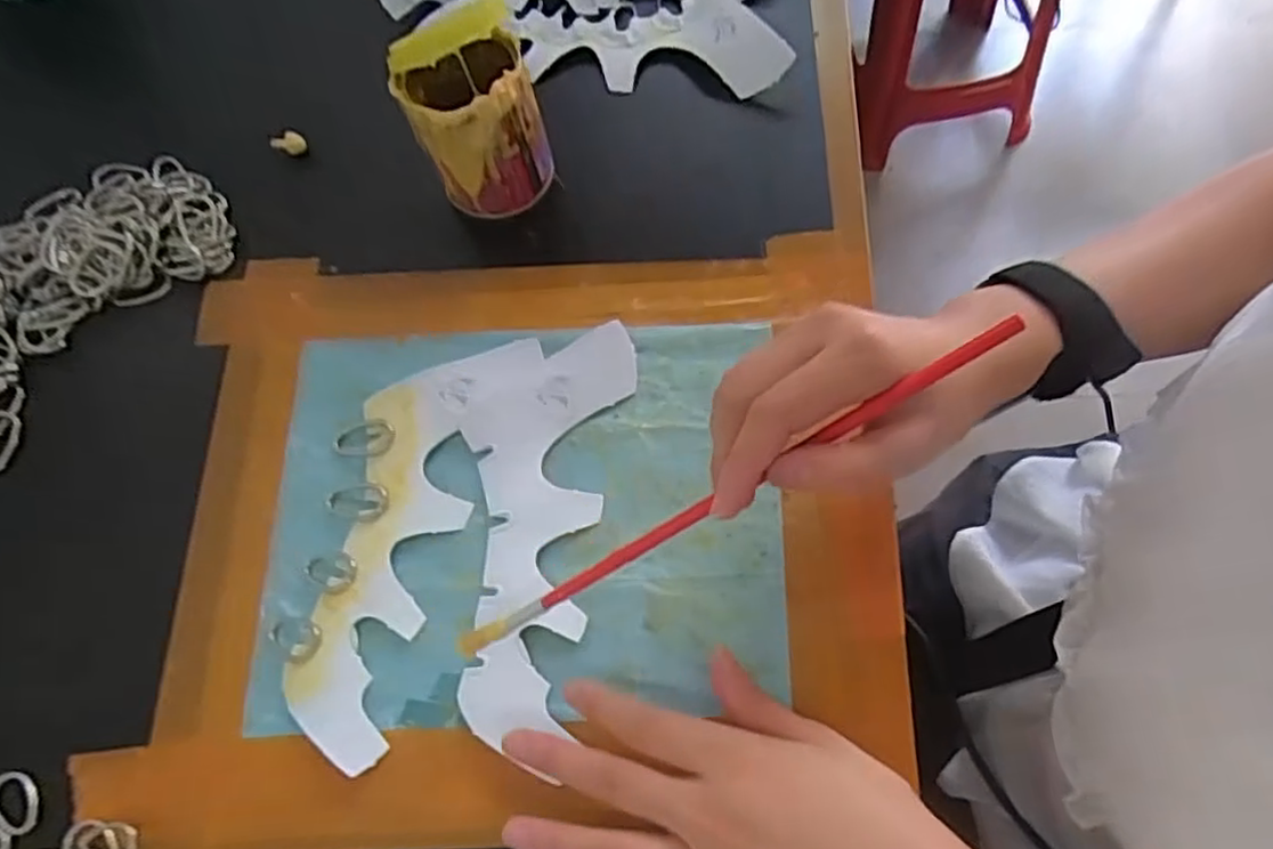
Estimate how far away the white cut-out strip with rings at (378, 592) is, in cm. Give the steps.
Endpoints: (530, 338), (352, 779)
True span: about 23.4 cm
Span in pixels = sqrt((530 - 352)^2 + (779 - 338)^2) = 476 px
Focal length: about 760 px
Distance from the camera = focal length * true span / span in pixels = 760 * 23.4 / 476 = 37.4 cm
